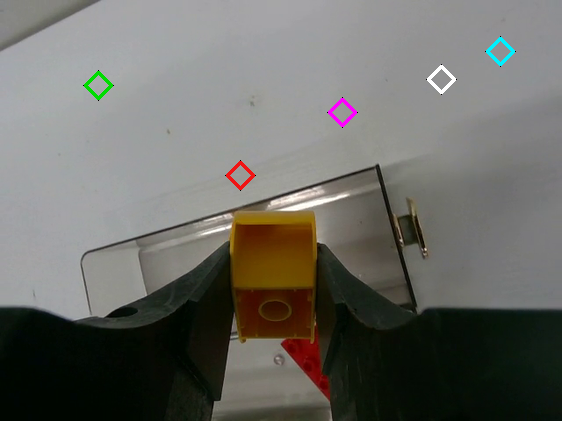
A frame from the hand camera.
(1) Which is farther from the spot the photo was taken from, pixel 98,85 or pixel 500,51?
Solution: Pixel 98,85.
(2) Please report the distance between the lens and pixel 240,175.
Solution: Approx. 28.1 cm.
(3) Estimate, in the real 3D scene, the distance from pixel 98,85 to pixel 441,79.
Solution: Approx. 30.6 cm.
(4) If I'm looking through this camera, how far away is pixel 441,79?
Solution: Approx. 23.8 cm.
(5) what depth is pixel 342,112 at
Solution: Approx. 25.8 cm.
